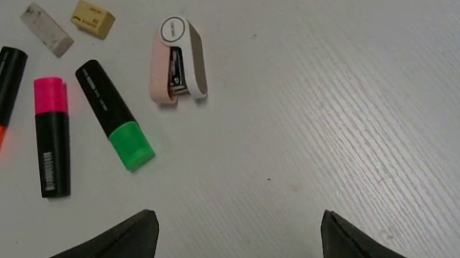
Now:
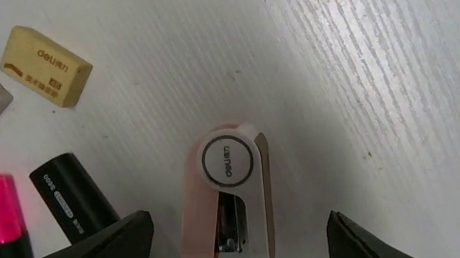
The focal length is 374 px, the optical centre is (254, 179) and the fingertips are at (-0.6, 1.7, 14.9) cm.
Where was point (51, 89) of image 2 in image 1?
[93, 24]
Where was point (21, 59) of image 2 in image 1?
[81, 12]
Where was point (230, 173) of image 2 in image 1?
[174, 34]
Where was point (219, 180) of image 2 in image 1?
[168, 39]
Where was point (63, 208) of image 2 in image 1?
[91, 88]
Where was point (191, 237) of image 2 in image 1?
[154, 79]
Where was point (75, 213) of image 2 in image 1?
[100, 93]
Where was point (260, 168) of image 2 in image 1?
[188, 29]
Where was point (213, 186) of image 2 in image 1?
[166, 43]
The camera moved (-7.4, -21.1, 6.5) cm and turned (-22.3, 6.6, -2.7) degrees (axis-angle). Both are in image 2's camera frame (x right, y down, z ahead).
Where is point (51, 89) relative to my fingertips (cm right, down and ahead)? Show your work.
In image 1: (93, 24)
Lens distortion: small
Corrected for the turn = (93, 24) rotated by (22.3, -6.6, 2.7) degrees = (-10, -228)
Parallax in y = -228 - 89 = -317 px
Pixels from centre = -228 - 179 = -407 px
Depth = (focal length * move down - pixels from centre * move ahead) / parallax = (374 * (-21.1) - (-407) * 6.5) / (-317) = (-7891.4 - (-2645.5)) / (-317) = -5245.9 / (-317) = 16.5 cm
Right of the camera = (x - centre x) * depth / focal length = (51 - 254) * 16.5 / 374 = -9.0 cm
Down from the camera = (y - centre y) * depth / focal length = (89 - 179) * 16.5 / 374 = -4.0 cm
Offset = (right, down, depth) - fingertips = (-9.0, -4.0, 16.5) - (-0.6, 1.7, 14.9) = (-8.4, -5.7, 1.6) cm
Between the fingers? no
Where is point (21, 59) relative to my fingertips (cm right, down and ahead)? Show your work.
In image 1: (81, 12)
Lens distortion: small
Corrected for the turn = (81, 12) rotated by (22.3, -6.6, 2.7) degrees = (-32, -254)
Parallax in y = -254 - 59 = -313 px
Pixels from centre = -254 - 179 = -433 px
Depth = (focal length * move down - pixels from centre * move ahead) / parallax = (374 * (-21.1) - (-433) * 6.5) / (-313) = (-7891.4 - (-2814.5)) / (-313) = -5076.9 / (-313) = 16.2 cm
Right of the camera = (x - centre x) * depth / focal length = (21 - 254) * 16.2 / 374 = -10.1 cm
Down from the camera = (y - centre y) * depth / focal length = (59 - 179) * 16.2 / 374 = -5.2 cm
Offset = (right, down, depth) - fingertips = (-10.1, -5.2, 16.2) - (-0.6, 1.7, 14.9) = (-9.5, -6.9, 1.3) cm
Between the fingers? no
